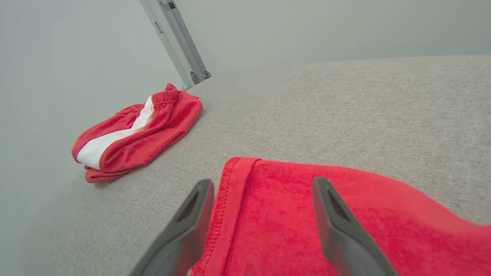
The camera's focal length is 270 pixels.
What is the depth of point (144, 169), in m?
0.34
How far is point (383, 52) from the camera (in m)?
0.62
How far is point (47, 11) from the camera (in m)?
0.63
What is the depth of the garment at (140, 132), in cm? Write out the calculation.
Physical size ≈ 17.8 cm
Opposite edges: (85, 165), (198, 100)
Apparent size = √((198 - 85)² + (165 - 100)²) = 130 px
Distance = focal length × physical size / apparent size = 270 × 17.8 / 130 = 37.0 cm
